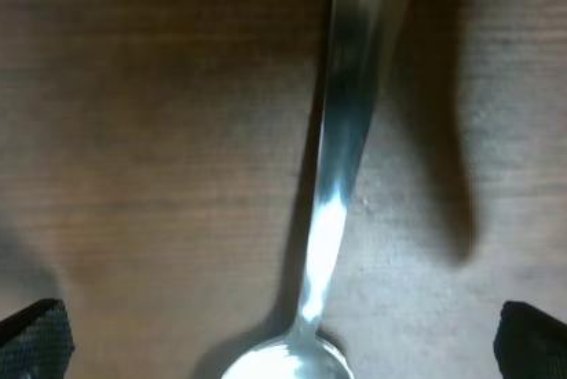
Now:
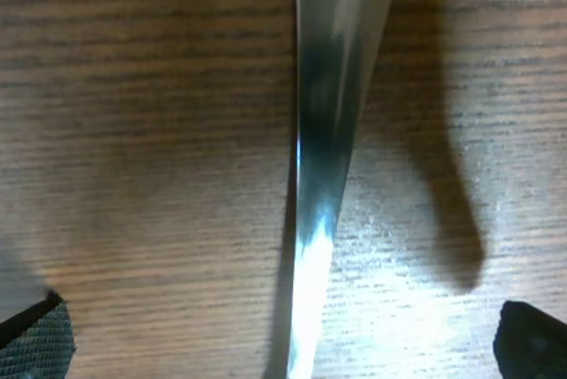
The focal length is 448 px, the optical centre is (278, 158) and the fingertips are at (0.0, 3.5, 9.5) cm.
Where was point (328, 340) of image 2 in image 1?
[340, 278]
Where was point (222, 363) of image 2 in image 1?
[229, 298]
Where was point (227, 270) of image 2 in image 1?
[239, 198]
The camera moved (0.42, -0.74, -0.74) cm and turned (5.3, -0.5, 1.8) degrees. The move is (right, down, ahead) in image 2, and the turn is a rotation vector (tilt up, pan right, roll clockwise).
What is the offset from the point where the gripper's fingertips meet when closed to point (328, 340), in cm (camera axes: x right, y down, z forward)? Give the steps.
In image 1: (340, 278)
Lens distortion: small
Without the rotation = (340, 278) rotated by (-5.3, 0.5, -1.8) degrees = (350, 322)
Disparity in x = 350 - 328 = 22 px
Pixels from centre = 350 - 278 = 72 px
Depth = (focal length * move right - pixels from centre * move ahead) / disparity = (448 * 0.42 - 72 * (-0.74)) / 22 = (188.16 - (-53.28)) / 22 = 241.44 / 22 = 11.0 cm
Right of the camera = (x - centre x) * depth / focal length = (328 - 278) * 11.0 / 448 = 1.2 cm
Down from the camera = (y - centre y) * depth / focal length = (340 - 158) * 11.0 / 448 = 4.5 cm
Offset = (right, down, depth) - fingertips = (1.2, 4.5, 11.0) - (0.0, 3.5, 9.5) = (1.2, 1.0, 1.5) cm
If I closed now, would that point be between the fingertips? maybe
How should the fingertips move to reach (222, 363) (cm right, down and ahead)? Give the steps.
In image 1: (229, 298)
Lens distortion: small
Without the rotation = (229, 298) rotated by (-5.3, 0.5, -1.8) degrees = (237, 346)
Disparity in y = 346 - 363 = -17 px
Pixels from centre = 346 - 158 = 188 px
Depth = (focal length * move down - pixels from centre * move ahead) / disparity = (448 * (-0.74) - 188 * (-0.74)) / (-17) = (-331.52 - (-139.12)) / (-17) = -192.4 / (-17) = 11.3 cm
Right of the camera = (x - centre x) * depth / focal length = (222 - 278) * 11.3 / 448 = -1.4 cm
Down from the camera = (y - centre y) * depth / focal length = (363 - 158) * 11.3 / 448 = 5.2 cm
Offset = (right, down, depth) - fingertips = (-1.4, 5.2, 11.3) - (0.0, 3.5, 9.5) = (-1.4, 1.7, 1.8) cm
If I closed now, would that point be between the fingertips? no
